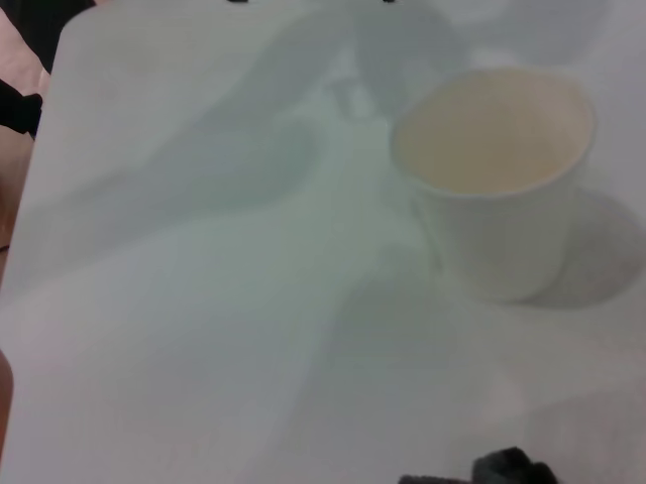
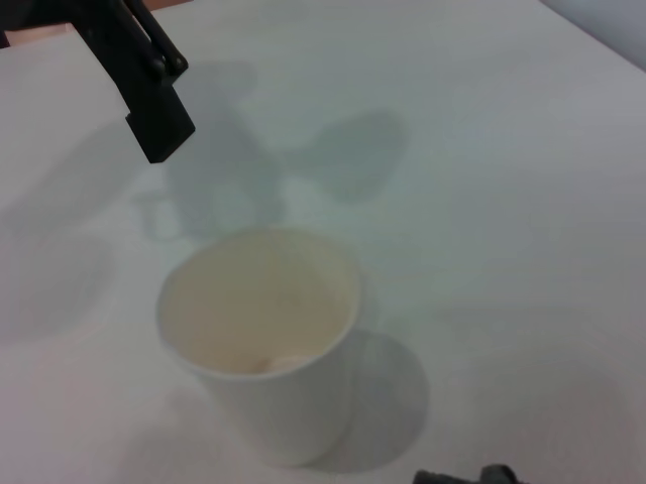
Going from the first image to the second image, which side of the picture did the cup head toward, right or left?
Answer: left
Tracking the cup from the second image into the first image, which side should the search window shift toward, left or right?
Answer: right
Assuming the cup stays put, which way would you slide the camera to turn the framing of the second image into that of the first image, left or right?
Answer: left
